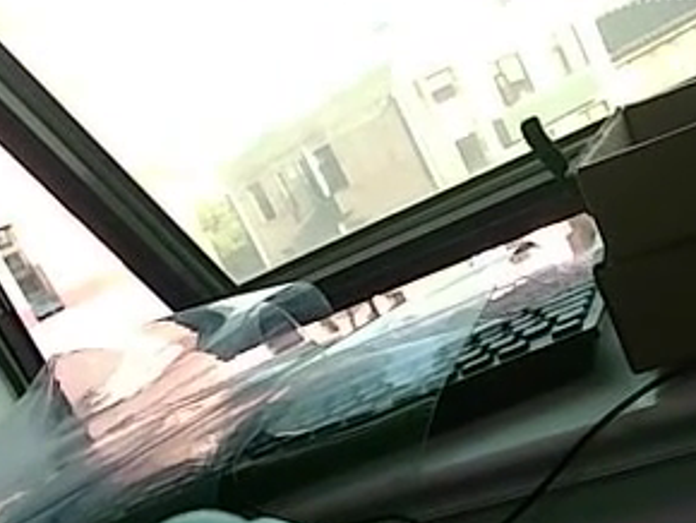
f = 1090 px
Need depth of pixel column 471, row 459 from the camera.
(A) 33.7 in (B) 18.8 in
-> (B) 18.8 in
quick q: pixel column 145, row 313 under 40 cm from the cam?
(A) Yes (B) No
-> (B) No
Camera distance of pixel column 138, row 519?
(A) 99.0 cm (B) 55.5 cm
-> (B) 55.5 cm
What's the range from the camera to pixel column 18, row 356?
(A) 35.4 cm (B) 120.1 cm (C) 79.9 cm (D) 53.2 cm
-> (C) 79.9 cm
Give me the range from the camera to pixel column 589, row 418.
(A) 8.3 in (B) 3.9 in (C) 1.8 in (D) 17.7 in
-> (D) 17.7 in
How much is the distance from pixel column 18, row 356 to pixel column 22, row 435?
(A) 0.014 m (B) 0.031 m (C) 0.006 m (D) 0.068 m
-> (D) 0.068 m
